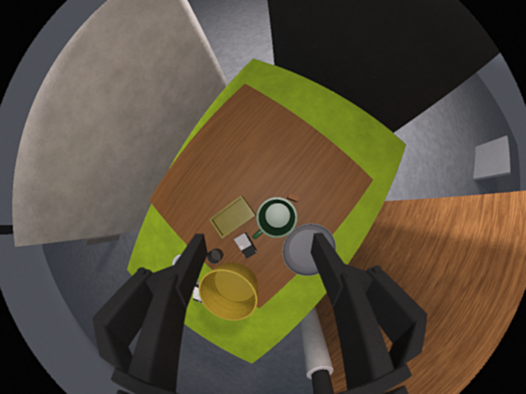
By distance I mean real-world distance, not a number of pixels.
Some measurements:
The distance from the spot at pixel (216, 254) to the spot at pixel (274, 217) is 168 millimeters.
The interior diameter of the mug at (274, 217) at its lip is 68 millimeters.
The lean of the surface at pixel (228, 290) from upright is 90 degrees.
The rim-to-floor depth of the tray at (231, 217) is 9 millimeters.
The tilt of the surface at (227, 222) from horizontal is 0 degrees.
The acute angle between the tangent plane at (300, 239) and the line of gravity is 90 degrees.
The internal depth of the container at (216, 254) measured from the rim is 22 millimeters.
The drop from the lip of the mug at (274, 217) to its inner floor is 68 millimeters.
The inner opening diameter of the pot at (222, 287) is 123 millimeters.
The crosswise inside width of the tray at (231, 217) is 46 millimeters.
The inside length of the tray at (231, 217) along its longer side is 87 millimeters.
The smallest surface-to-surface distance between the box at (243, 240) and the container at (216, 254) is 47 millimeters.
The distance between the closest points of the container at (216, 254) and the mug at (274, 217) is 92 millimeters.
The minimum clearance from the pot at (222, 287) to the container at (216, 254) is 7 millimeters.
